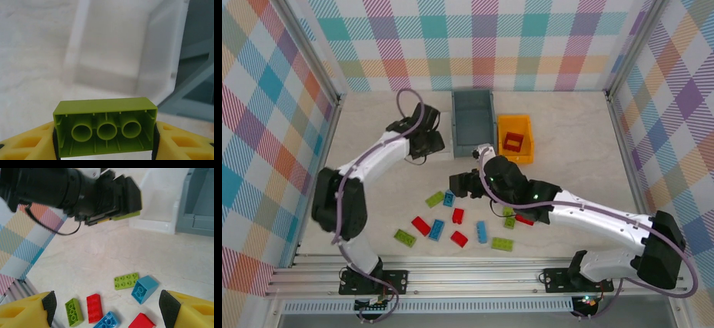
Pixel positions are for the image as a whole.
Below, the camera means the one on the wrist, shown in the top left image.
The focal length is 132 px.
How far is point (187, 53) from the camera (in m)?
0.14
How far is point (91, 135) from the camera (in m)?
0.08
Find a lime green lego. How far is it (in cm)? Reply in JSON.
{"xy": [105, 128], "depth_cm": 9.2}
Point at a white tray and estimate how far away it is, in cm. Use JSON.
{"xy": [160, 66], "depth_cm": 15.6}
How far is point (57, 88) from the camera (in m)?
0.19
